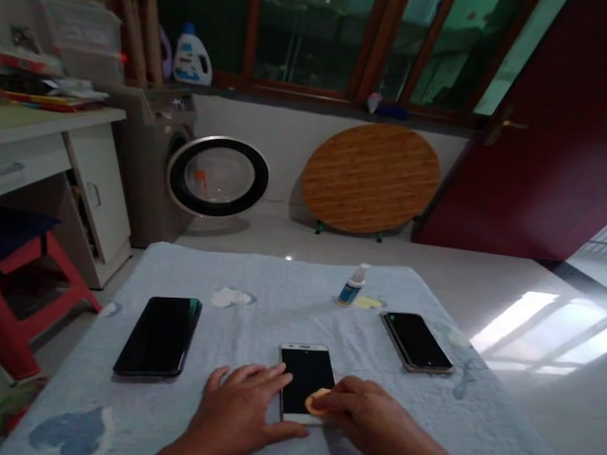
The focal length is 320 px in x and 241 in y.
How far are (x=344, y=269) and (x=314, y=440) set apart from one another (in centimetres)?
46.3

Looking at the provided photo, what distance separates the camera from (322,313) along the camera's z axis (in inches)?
20.66

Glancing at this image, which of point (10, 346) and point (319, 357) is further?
point (10, 346)

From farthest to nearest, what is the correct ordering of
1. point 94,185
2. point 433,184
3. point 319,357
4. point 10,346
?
point 433,184 → point 94,185 → point 10,346 → point 319,357

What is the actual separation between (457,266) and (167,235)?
166.8 cm

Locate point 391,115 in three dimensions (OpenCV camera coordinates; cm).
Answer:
(49.0, -82.1, 202.2)

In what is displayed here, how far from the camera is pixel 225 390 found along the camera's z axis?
0.298 m

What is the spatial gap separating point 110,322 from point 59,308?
662 mm

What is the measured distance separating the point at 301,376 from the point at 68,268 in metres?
0.887

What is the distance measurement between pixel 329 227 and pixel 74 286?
1527 millimetres

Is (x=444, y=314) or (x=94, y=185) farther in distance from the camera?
(x=94, y=185)

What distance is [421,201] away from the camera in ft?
6.858

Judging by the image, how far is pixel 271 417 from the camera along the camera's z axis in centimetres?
31.7

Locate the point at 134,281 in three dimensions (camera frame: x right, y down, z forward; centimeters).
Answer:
(-30.0, 12.7, 53.1)

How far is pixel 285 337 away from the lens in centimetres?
45.0

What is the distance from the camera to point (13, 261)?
722 millimetres

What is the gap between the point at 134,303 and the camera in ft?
1.552

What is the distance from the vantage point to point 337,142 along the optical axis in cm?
196.1

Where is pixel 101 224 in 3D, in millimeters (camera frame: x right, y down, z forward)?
(-688, -10, 1060)

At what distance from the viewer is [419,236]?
224.6cm

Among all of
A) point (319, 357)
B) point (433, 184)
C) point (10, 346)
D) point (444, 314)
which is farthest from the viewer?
point (433, 184)

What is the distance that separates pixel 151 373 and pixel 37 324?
30.24 inches

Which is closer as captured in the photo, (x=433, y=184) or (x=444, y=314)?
(x=444, y=314)
